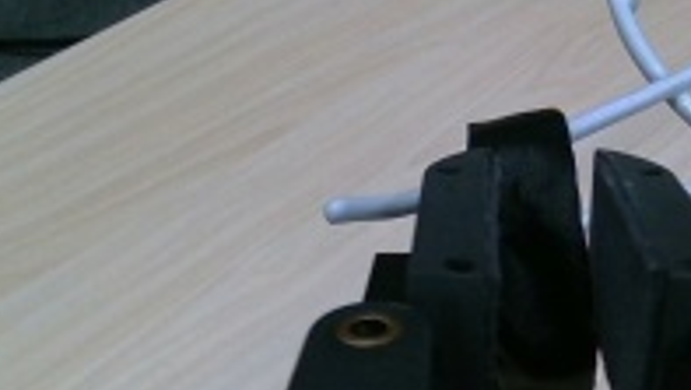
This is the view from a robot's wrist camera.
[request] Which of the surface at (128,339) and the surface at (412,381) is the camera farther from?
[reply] The surface at (128,339)
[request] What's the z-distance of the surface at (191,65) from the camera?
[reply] Approximately 0.421 m
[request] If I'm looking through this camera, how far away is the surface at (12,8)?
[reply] Approximately 1.449 m
